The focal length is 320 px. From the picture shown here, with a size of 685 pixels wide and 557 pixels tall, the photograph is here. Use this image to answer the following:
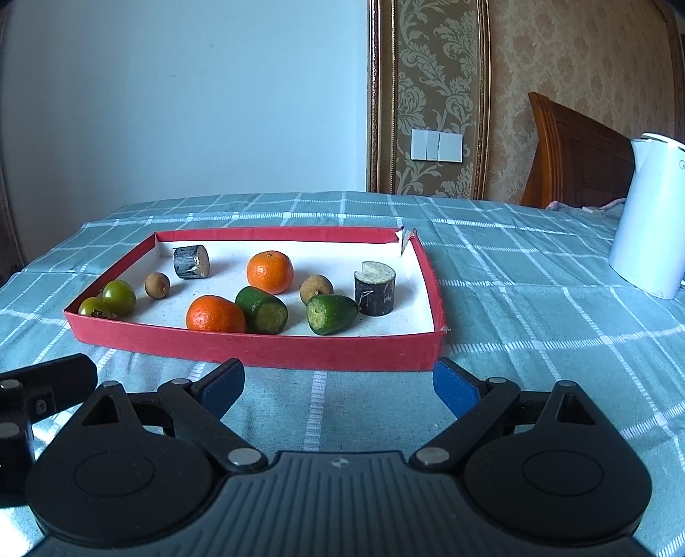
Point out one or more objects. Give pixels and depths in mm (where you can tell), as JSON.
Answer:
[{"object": "white kettle", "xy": [650, 218]}, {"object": "red tray", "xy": [257, 347], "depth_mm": 200}, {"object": "tablecloth", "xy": [535, 300], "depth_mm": 292}]

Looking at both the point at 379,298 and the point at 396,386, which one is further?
the point at 379,298

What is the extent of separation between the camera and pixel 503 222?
51.6cm

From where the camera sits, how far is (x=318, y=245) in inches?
14.37

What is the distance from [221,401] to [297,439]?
7.9 cm

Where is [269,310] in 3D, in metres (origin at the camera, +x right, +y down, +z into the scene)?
(-0.053, 0.019, 0.236)

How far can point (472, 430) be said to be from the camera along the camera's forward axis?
63 mm

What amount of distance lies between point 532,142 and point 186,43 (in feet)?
3.986

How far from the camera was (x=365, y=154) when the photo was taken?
0.827 meters

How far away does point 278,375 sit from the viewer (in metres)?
0.210

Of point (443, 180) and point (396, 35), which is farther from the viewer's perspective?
point (443, 180)

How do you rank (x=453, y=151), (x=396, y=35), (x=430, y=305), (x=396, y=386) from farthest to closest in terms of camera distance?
(x=453, y=151), (x=396, y=35), (x=430, y=305), (x=396, y=386)

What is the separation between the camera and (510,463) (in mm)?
49

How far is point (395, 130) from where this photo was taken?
2.620ft

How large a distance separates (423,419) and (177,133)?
91.6 centimetres

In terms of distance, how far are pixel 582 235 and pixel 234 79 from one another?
91.9 cm

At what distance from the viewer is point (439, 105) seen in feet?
2.586

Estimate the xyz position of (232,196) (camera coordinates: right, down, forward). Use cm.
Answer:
(-23.4, -19.5, 65.4)
